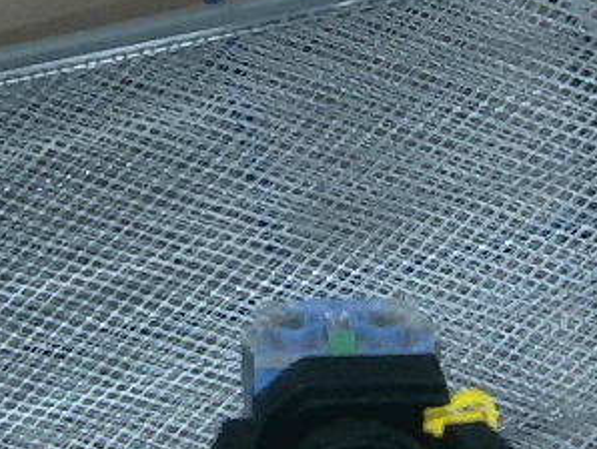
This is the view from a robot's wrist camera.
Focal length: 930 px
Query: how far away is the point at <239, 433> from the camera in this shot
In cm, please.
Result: 15.1 cm from the camera.
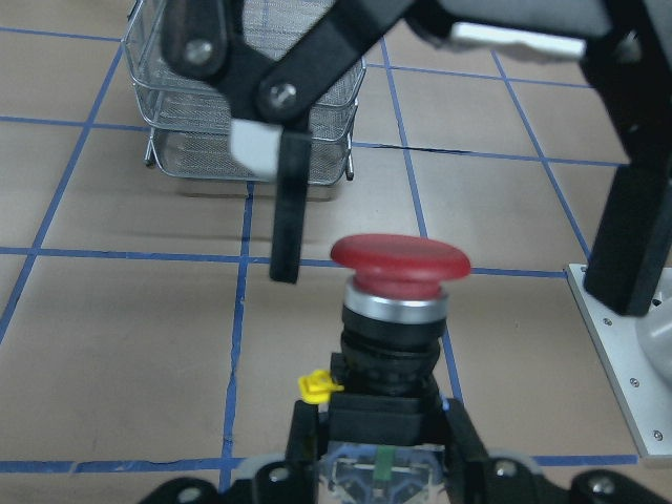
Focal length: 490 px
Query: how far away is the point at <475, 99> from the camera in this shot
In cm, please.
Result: 90.4 cm from the camera.
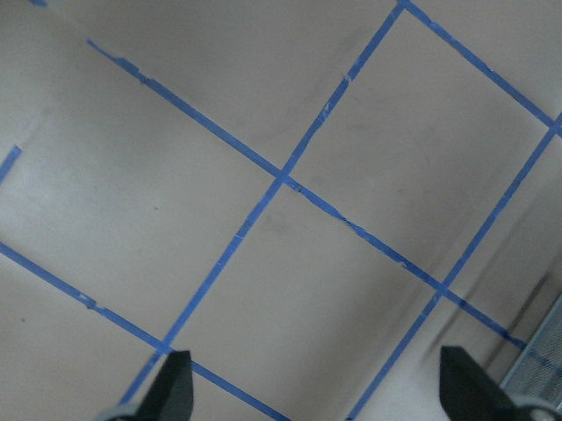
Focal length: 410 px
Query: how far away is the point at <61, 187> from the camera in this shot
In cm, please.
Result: 43.9 cm from the camera.
